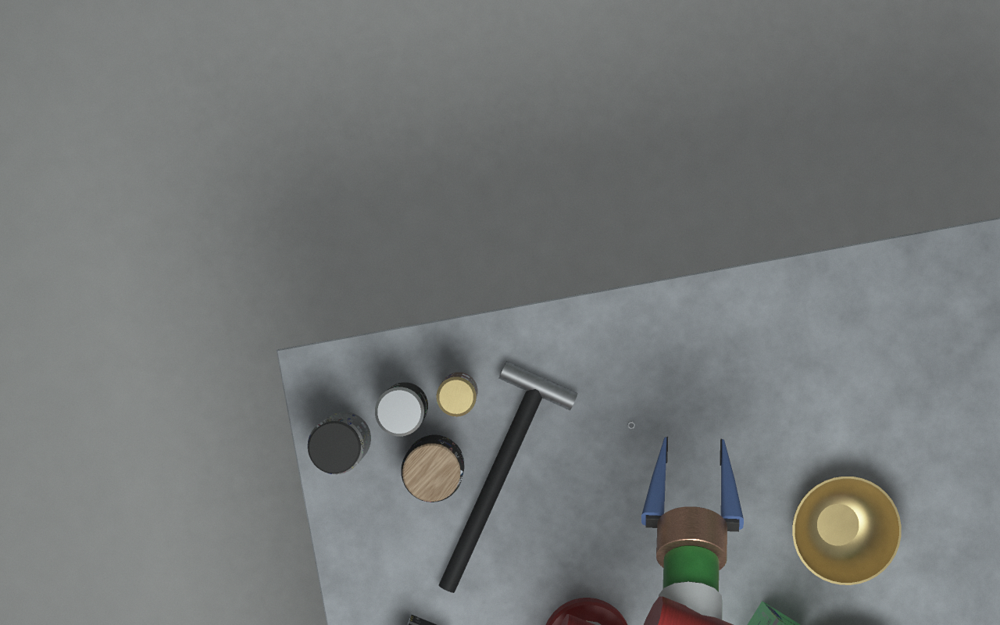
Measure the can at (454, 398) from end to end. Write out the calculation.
Real size ≈ 5.9 cm
Edge pixels: (447, 414), (467, 374)
Size in the image = √((467 − 447)² + (414 − 374)²) = 45 px
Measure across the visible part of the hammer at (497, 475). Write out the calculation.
Real size ≈ 32.7 cm
Edge pixels: (446, 590), (542, 377)
Size in the image = √((542 − 446)² + (590 − 377)²) = 234 px
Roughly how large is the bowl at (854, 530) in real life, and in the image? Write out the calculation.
Real size ≈ 14.8 cm
Edge pixels: (792, 530), (901, 530)
Size in the image = 901 − 792 = 109 px
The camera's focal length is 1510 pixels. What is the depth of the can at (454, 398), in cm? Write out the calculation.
Depth = focal length × real size / size in the image = 1510 × 5.9 / 45 = 198.0 cm
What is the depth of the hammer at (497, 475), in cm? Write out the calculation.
Depth = focal length × real size / size in the image = 1510 × 32.7 / 234 = 211.0 cm
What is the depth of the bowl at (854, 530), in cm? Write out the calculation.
Depth = focal length × real size / size in the image = 1510 × 14.8 / 109 = 205.0 cm
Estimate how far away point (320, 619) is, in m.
3.051
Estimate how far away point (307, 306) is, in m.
3.045
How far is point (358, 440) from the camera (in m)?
1.992
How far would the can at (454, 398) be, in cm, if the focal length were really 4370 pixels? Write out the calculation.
Depth = focal length × real size / size in the image = 4370 × 5.9 / 45 = 573.0 cm
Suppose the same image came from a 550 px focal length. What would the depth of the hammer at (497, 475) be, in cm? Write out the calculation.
Depth = focal length × real size / size in the image = 550 × 32.7 / 234 = 76.9 cm
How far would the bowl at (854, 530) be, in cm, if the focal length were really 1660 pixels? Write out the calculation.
Depth = focal length × real size / size in the image = 1660 × 14.8 / 109 = 225.4 cm
